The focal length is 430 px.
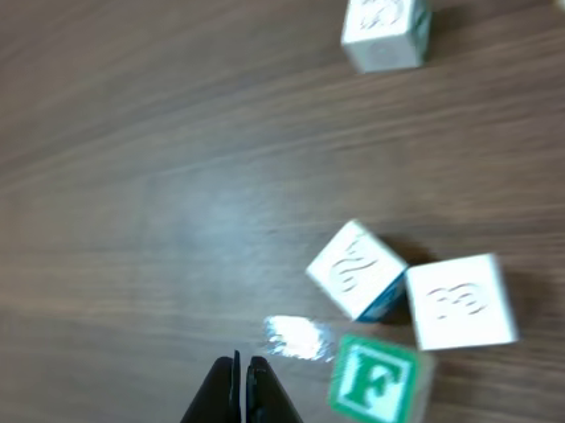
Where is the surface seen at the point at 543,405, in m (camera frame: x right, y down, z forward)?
(0.093, 0.070, 0.161)

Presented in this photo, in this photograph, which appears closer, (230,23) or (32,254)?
(230,23)

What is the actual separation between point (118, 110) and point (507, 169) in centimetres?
27.2

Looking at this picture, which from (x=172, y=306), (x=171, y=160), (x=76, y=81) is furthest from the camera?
(x=76, y=81)

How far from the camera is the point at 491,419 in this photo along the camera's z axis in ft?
0.546

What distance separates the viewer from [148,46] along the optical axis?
331 millimetres

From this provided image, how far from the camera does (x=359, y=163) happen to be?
0.219 m

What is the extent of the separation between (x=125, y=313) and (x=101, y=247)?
2.22 inches

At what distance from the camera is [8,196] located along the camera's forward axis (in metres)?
0.382

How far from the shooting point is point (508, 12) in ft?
0.669

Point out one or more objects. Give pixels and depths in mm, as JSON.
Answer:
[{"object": "green cube", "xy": [375, 382], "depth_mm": 161}, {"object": "white block", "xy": [445, 307], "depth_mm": 156}]

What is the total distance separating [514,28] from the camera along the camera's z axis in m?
0.201

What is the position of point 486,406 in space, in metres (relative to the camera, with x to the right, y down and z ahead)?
(0.077, 0.074, 0.169)

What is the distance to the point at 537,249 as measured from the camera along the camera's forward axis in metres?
0.174

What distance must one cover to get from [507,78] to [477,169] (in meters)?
0.043

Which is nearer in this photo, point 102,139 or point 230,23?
point 230,23

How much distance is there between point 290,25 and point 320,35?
0.97 inches

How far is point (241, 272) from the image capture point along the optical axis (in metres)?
0.236
